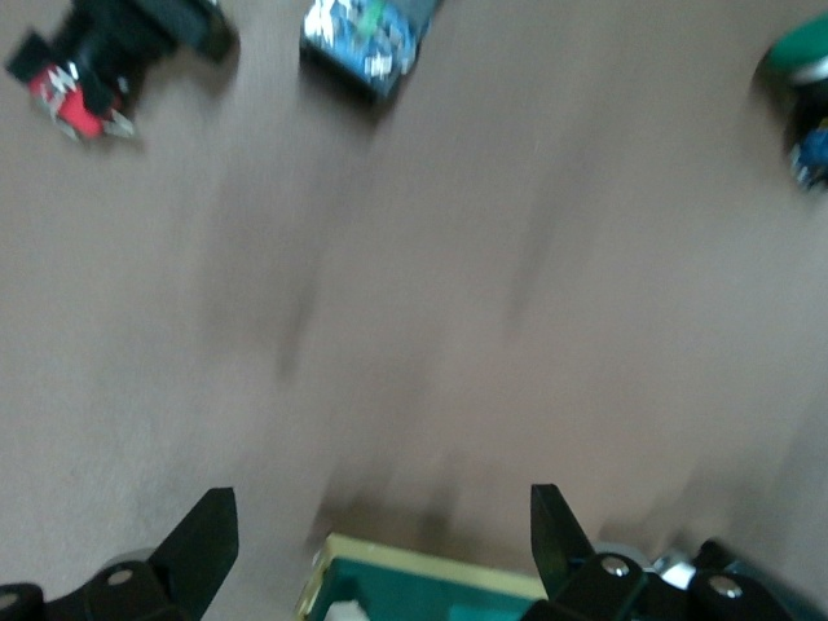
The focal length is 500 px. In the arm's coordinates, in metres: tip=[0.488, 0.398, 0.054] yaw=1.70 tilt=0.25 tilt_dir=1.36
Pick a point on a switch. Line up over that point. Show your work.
Switch: pixel (427, 589)
Going straight down, the gripper lands at: (360, 425)
Gap right in the picture ≈ 0.024 m
Gap up in the picture ≈ -0.072 m
Picture right, in the arm's axes = (cos(yaw), sin(yaw)) = (cos(1.70), sin(1.70)) = (-0.129, 0.992)
Picture up, in the arm's axes = (-sin(yaw), cos(yaw)) = (-0.992, -0.129)
Move = gap right · picture right + gap up · picture up = 0.024 · (-0.129, 0.992) + (-0.072) · (-0.992, -0.129) = (0.068, 0.033) m
Goal = tip + move = (0.488, 0.398) + (0.068, 0.033) = (0.556, 0.431) m
Length of the move = √(0.068² + 0.033²) = 0.076 m
Lined up before the move (within 0.02 m)? 0.076 ≥ 0.02, so no
